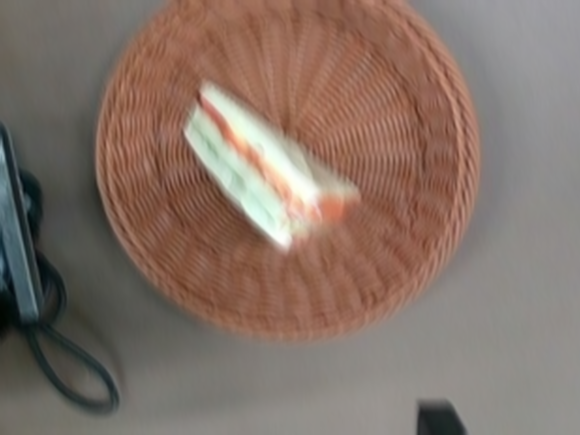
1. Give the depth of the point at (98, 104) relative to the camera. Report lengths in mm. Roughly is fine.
602
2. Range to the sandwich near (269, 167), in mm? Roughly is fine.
519
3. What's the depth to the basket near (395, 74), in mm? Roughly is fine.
574
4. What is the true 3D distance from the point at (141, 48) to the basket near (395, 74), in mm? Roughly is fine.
198
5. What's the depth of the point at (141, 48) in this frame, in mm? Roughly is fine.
542
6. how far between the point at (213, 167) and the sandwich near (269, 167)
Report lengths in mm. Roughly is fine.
58
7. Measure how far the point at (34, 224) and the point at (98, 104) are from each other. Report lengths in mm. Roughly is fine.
115
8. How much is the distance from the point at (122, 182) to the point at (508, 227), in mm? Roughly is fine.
320
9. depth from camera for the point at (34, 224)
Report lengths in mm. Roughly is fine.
617
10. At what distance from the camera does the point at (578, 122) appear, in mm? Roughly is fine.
585
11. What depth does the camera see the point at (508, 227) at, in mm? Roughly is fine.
614
